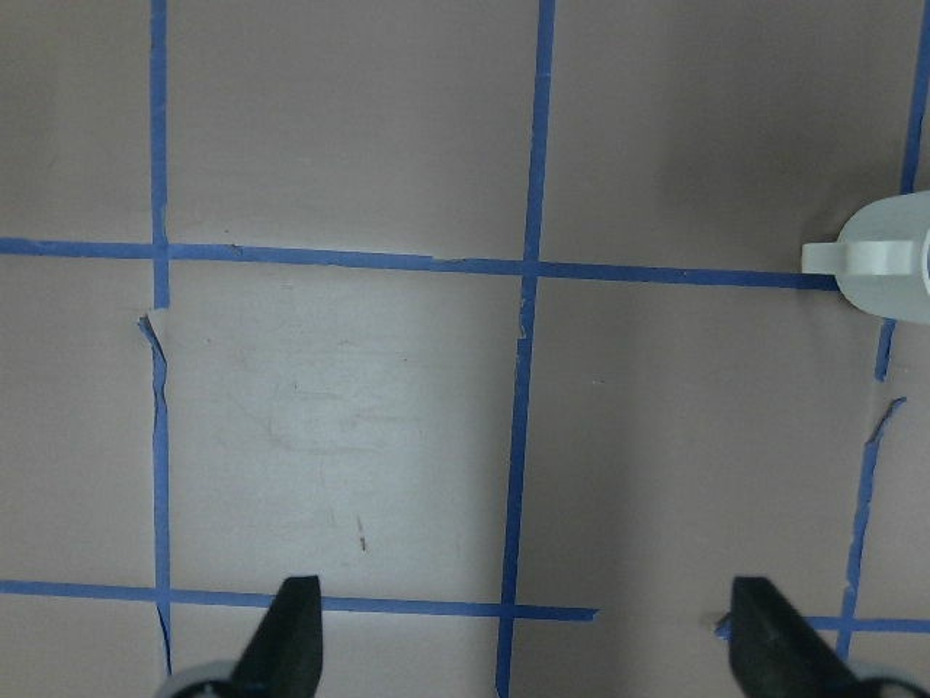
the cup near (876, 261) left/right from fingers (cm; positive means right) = +20.3
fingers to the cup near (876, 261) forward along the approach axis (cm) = 21.1
